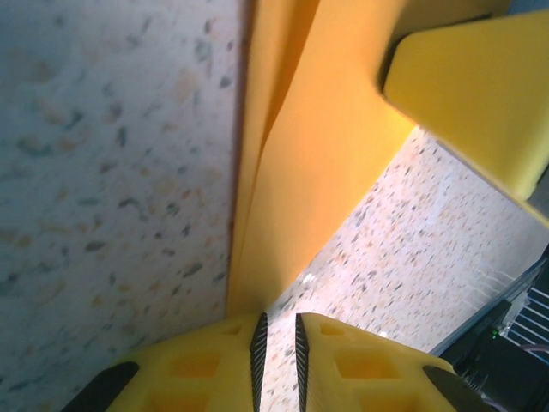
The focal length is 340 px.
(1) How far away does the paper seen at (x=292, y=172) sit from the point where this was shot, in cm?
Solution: Around 7.6 cm.
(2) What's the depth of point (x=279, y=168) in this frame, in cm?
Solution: Around 7.3 cm.
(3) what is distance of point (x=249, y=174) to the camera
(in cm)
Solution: Around 6.8 cm.
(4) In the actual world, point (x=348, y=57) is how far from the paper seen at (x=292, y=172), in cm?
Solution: Around 2.7 cm.
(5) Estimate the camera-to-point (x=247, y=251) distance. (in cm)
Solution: Around 7.7 cm.
